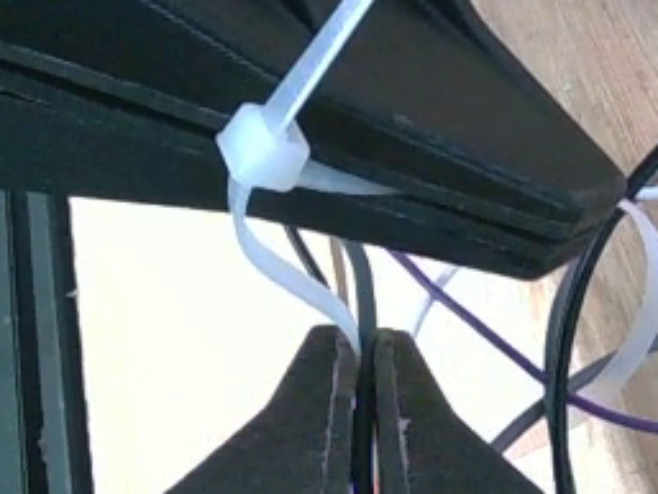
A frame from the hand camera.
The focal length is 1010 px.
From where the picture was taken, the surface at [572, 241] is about 0.12 metres away.
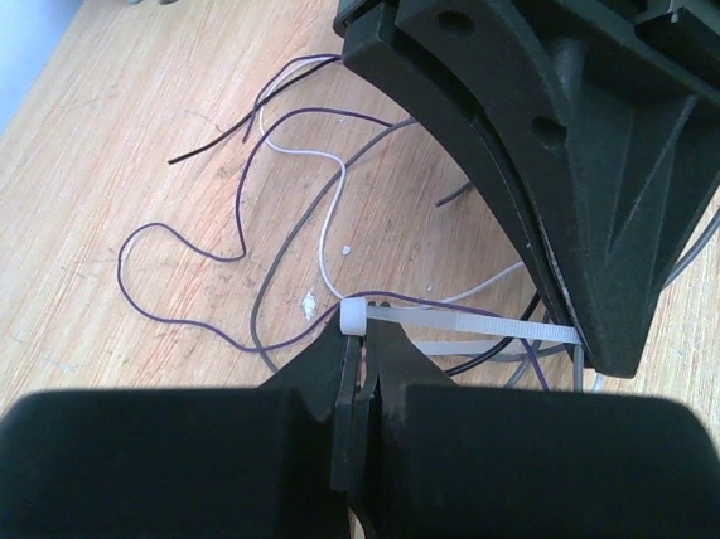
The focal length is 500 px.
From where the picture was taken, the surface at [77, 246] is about 0.37 metres away.
